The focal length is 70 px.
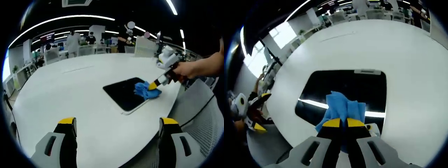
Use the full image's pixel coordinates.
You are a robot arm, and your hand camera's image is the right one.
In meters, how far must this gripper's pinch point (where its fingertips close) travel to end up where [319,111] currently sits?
0.066

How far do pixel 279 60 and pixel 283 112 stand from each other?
0.911 meters

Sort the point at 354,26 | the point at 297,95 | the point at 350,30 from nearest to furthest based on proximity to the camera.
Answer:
the point at 297,95
the point at 350,30
the point at 354,26

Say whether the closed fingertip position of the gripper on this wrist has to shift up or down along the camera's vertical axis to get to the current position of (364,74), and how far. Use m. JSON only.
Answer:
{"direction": "up", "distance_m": 0.082}

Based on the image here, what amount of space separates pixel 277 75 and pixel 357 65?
678 millimetres

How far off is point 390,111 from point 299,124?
0.223 m

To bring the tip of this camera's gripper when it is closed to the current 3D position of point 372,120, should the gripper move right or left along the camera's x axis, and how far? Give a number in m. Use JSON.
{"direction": "right", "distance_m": 0.045}

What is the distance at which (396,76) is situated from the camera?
14.1 centimetres

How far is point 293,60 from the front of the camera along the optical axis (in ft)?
1.523

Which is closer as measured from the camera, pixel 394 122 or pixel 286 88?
pixel 394 122

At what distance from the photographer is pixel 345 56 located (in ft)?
0.807

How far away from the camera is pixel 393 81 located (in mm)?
139

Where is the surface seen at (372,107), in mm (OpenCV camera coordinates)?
(59, 40, 124)

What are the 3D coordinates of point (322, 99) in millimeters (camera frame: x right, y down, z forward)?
(-43, 33, 173)

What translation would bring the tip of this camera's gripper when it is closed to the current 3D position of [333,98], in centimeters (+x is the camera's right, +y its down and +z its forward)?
(-2.3, -3.2, 0.1)

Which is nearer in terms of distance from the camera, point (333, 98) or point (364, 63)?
point (333, 98)

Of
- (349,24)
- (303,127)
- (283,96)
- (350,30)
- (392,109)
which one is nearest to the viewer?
(392,109)

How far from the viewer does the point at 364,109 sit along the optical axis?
0.114 metres

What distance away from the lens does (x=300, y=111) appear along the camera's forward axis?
175 millimetres

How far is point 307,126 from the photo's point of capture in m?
0.150

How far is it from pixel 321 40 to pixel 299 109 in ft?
1.648

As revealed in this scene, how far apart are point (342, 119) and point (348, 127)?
24 millimetres

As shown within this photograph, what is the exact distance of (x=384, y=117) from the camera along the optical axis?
104mm

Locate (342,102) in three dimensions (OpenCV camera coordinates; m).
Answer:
(0.004, 0.028, 0.120)

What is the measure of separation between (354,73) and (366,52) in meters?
0.105

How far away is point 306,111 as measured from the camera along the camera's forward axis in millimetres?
168

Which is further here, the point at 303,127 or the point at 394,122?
the point at 303,127
